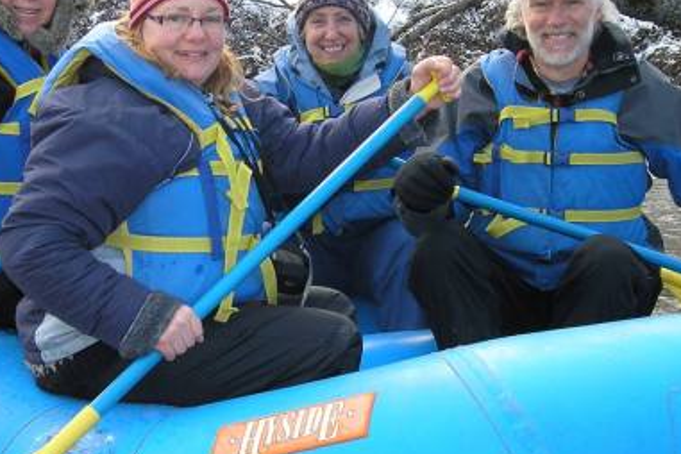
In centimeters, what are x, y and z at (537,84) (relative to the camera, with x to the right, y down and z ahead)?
(49, -35, 306)

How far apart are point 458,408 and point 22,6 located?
165 centimetres

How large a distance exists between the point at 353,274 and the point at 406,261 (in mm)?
254

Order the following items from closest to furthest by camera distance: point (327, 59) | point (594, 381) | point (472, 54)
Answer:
point (594, 381)
point (327, 59)
point (472, 54)

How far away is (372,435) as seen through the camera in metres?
2.20

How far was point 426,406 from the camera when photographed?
2243 mm

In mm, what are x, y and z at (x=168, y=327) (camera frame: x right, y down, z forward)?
(-327, 193, 2297)

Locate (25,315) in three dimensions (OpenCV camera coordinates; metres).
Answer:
(-0.68, 0.19, 2.57)

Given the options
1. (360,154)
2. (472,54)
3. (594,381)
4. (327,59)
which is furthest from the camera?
(472,54)

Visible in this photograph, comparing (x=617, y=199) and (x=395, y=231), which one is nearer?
(x=617, y=199)

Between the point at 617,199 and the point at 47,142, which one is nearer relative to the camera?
the point at 47,142

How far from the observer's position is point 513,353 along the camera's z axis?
7.77ft

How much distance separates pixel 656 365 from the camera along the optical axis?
233 centimetres

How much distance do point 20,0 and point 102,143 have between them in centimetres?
97

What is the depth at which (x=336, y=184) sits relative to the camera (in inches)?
108

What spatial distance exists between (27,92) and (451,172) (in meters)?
1.10

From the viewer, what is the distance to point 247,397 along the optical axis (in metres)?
2.43

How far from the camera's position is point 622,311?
9.30 feet

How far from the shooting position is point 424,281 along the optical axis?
2.93m

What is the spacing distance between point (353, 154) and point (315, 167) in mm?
239

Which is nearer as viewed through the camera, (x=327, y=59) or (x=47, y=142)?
(x=47, y=142)

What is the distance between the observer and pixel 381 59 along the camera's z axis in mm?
3659

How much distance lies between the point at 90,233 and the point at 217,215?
11.7 inches
